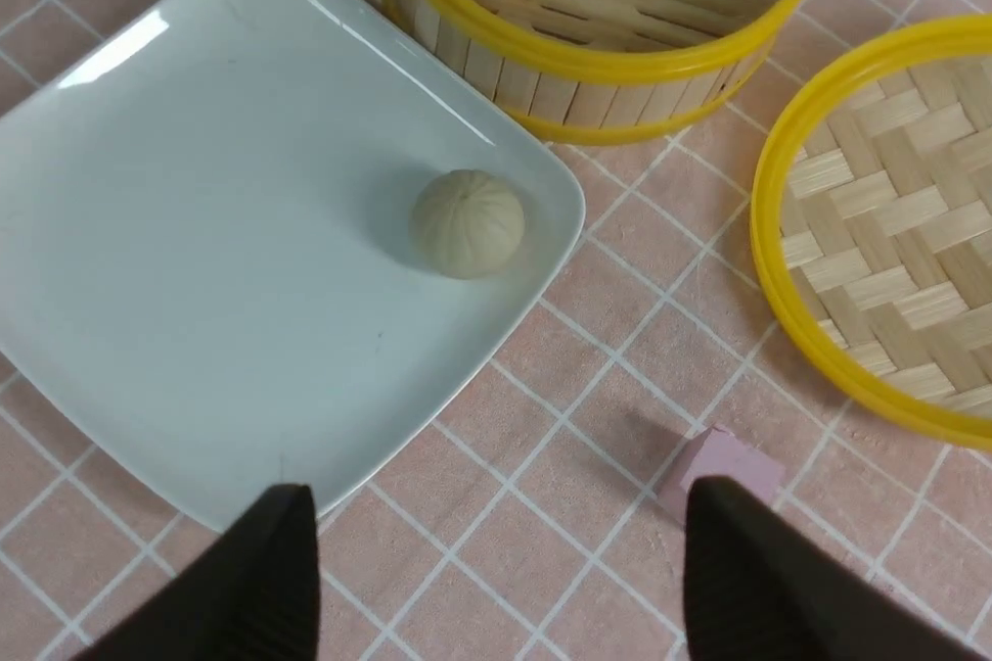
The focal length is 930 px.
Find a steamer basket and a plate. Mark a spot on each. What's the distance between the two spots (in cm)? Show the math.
Steamer basket: at (606, 24), depth: about 48.0 cm
Plate: at (161, 228), depth: about 43.7 cm
Gap across the image: about 24.2 cm
Depth gap = 48.0 - 43.7 = 4.3 cm
Straight-line distance = sqrt(gap across the image^2 + depth gap^2) = sqrt(24.2^2 + 4.3^2) = 24.6 cm
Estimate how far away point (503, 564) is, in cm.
39.6
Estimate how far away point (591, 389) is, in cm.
42.9
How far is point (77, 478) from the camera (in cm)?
39.2
